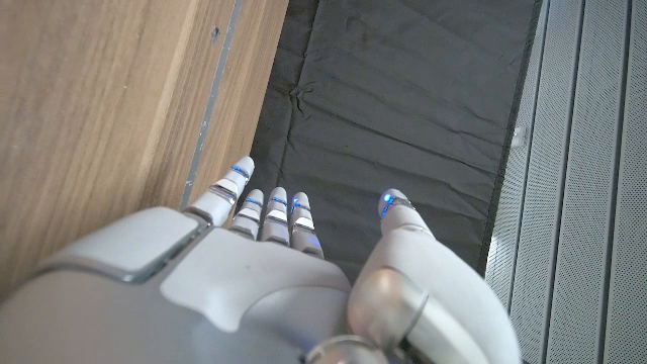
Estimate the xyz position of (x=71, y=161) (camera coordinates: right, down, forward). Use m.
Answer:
(-0.128, -0.012, 0.116)

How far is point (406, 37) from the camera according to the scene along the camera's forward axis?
746 mm

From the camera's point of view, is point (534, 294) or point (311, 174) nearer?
point (311, 174)

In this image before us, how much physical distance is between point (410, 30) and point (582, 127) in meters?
1.23

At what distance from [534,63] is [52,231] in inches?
91.32

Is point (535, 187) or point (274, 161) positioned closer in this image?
point (274, 161)

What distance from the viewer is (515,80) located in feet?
2.73

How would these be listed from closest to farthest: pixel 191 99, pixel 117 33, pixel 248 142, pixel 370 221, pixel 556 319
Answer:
pixel 117 33
pixel 191 99
pixel 248 142
pixel 370 221
pixel 556 319

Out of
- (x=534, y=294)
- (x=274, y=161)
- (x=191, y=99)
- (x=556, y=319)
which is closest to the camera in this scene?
(x=191, y=99)

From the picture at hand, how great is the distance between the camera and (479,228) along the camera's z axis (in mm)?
801

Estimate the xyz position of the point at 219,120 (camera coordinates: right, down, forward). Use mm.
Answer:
(-131, -81, 296)

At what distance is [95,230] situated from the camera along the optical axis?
140 millimetres

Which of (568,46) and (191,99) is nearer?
(191,99)

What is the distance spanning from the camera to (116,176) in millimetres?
147

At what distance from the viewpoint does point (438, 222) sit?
2.492ft

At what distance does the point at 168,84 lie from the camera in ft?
0.58

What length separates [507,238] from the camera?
145.7 centimetres

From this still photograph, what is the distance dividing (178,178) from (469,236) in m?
0.89

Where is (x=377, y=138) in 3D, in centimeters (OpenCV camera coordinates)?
(18.5, -14.5, 70.8)

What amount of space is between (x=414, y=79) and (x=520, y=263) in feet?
4.34

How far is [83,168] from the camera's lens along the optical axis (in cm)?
12.3

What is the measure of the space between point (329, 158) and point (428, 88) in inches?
16.72

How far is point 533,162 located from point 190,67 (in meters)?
1.91
